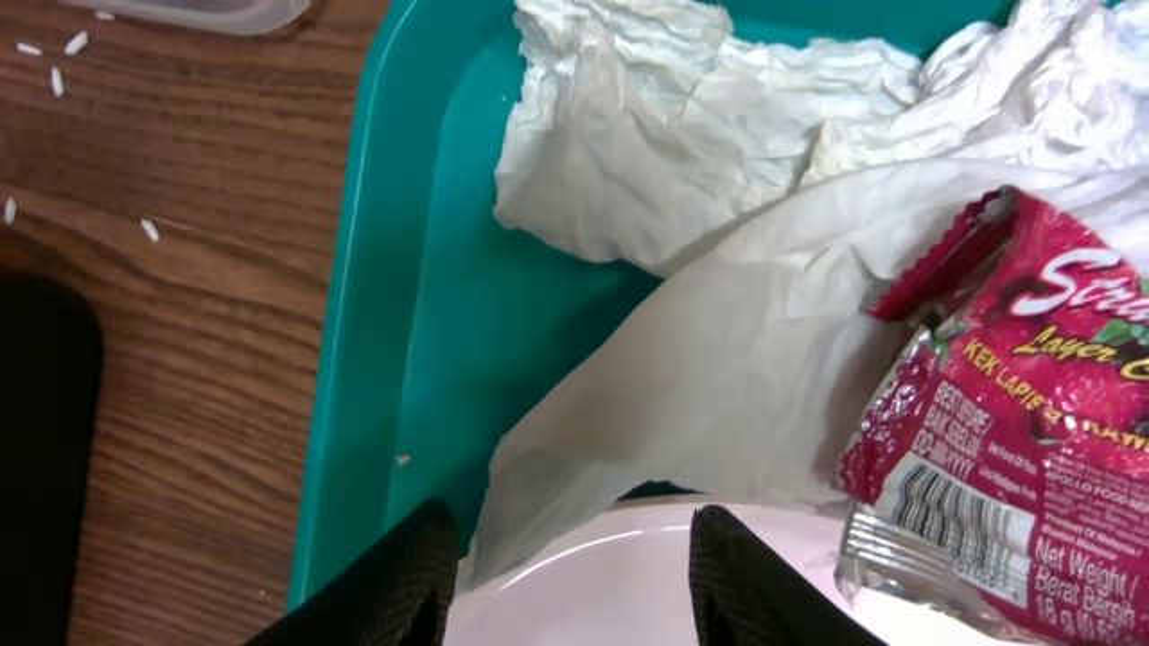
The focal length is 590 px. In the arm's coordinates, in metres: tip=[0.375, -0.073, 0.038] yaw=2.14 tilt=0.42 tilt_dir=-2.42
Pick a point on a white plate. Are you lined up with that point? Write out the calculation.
White plate: at (629, 593)
Where the gripper would land: (584, 462)
Gap right in the picture ~ 0.011 m
Gap up in the picture ~ -0.028 m
Picture right, in the arm's axes = (cos(yaw), sin(yaw)) = (cos(2.14), sin(2.14)) = (-0.539, 0.842)
Picture up, in the arm's axes = (-sin(yaw), cos(yaw)) = (-0.842, -0.539)
Move = gap right * picture right + gap up * picture up = 0.011 * (-0.539, 0.842) + (-0.028) * (-0.842, -0.539) = (0.018, 0.024) m
Goal = tip + move = (0.375, -0.073) + (0.018, 0.024) = (0.393, -0.049) m
Length of the move = sqrt(0.018**2 + 0.024**2) = 0.030 m
Lined up (within 0.02 m)? 0.030 >= 0.02, so no
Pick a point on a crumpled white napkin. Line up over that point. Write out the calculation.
Crumpled white napkin: at (719, 200)
Where the gripper would land: (584, 462)
Gap right in the picture ~ 0.026 m
Gap up in the picture ~ 0.058 m
Picture right, in the arm's axes = (cos(yaw), sin(yaw)) = (cos(2.14), sin(2.14)) = (-0.539, 0.842)
Picture up, in the arm's axes = (-sin(yaw), cos(yaw)) = (-0.842, -0.539)
Move = gap right * picture right + gap up * picture up = 0.026 * (-0.539, 0.842) + 0.058 * (-0.842, -0.539) = (-0.063, -0.009) m
Goal = tip + move = (0.375, -0.073) + (-0.063, -0.009) = (0.312, -0.082) m
Length of the move = sqrt((-0.063)**2 + (-0.009)**2) = 0.064 m
Lined up before moving (within 0.02 m)? 0.064 >= 0.02, so no
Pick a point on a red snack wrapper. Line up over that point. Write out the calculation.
Red snack wrapper: at (1024, 395)
Where the gripper would land: (584, 462)
Gap right in the picture ~ 0.080 m
Gap up in the picture ~ 0.021 m
Picture right, in the arm's axes = (cos(yaw), sin(yaw)) = (cos(2.14), sin(2.14)) = (-0.539, 0.842)
Picture up, in the arm's axes = (-sin(yaw), cos(yaw)) = (-0.842, -0.539)
Move = gap right * picture right + gap up * picture up = 0.080 * (-0.539, 0.842) + 0.021 * (-0.842, -0.539) = (-0.061, 0.056) m
Goal = tip + move = (0.375, -0.073) + (-0.061, 0.056) = (0.314, -0.017) m
Length of the move = sqrt((-0.061)**2 + 0.056**2) = 0.083 m
Lined up before moving (within 0.02 m)? 0.083 >= 0.02, so no
